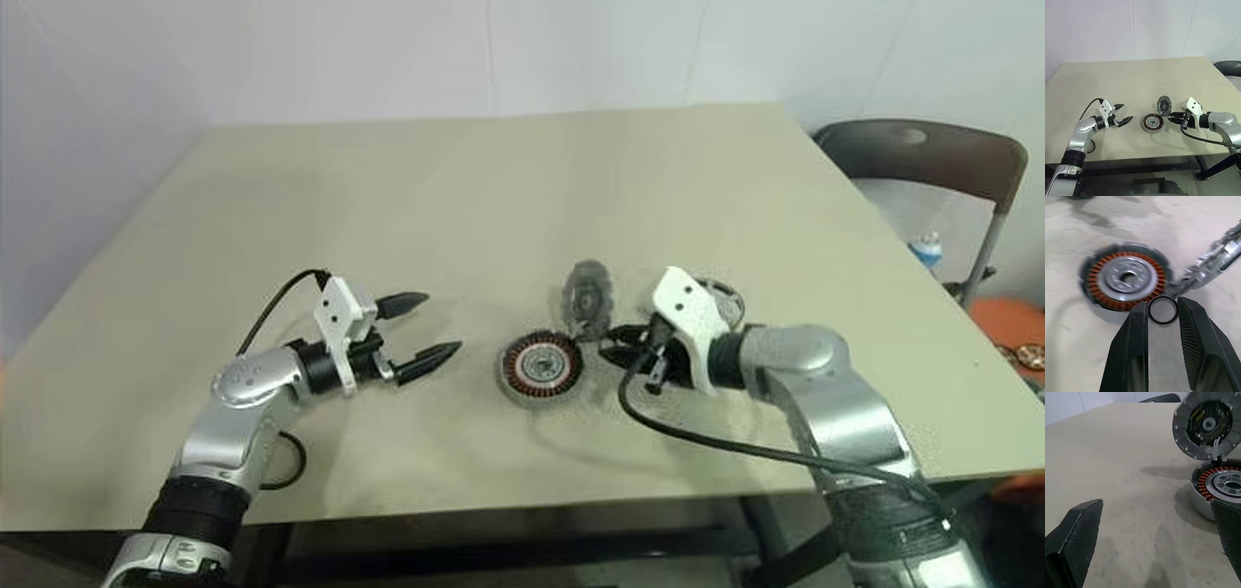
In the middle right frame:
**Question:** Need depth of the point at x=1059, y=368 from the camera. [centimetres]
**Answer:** Around 13 centimetres.

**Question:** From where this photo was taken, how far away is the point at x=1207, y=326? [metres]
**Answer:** It's 0.07 metres away.

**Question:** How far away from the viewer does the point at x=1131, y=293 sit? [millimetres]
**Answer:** I'd estimate 150 millimetres.

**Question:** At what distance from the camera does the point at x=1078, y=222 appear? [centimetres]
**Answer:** Maybe 24 centimetres.

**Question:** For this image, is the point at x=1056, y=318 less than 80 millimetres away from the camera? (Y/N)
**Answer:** N

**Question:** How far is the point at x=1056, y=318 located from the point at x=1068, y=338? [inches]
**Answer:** About 1 inch apart.

